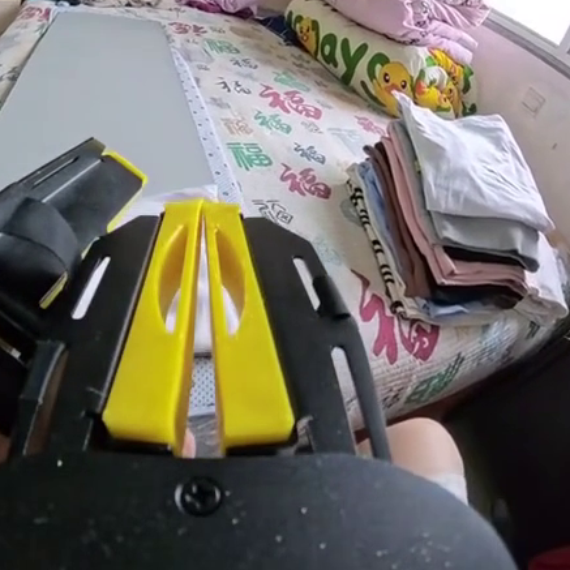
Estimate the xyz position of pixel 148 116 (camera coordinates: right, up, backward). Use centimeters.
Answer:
(-31.6, 39.3, -76.2)

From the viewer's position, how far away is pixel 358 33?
4.515 ft

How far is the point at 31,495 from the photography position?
0.044 metres

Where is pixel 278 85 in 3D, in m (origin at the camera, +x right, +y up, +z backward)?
(-0.002, 0.716, -1.215)

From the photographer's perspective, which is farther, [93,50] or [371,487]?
[93,50]

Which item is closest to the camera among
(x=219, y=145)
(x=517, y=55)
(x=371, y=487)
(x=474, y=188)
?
(x=371, y=487)

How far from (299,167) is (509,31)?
1.532m

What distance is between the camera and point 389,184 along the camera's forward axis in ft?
2.597

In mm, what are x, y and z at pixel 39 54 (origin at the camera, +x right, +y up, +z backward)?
(-722, 679, -790)

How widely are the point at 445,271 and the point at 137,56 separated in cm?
109.8

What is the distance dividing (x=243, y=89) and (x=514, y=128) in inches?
50.72

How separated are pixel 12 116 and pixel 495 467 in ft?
5.348

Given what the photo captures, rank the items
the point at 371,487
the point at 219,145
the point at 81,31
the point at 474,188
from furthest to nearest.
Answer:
the point at 81,31, the point at 219,145, the point at 474,188, the point at 371,487

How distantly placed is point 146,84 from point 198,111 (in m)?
0.190

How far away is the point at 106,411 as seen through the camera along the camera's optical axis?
0.204 feet

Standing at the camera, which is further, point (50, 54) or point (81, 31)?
point (81, 31)

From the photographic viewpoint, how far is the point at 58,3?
1130mm

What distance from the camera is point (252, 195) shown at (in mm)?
736

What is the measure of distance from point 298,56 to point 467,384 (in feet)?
5.270

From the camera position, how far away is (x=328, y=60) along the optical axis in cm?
155.1

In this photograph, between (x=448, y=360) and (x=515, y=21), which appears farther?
(x=515, y=21)

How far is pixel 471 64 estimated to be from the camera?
61.09 inches

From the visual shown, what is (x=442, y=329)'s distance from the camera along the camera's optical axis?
0.716m
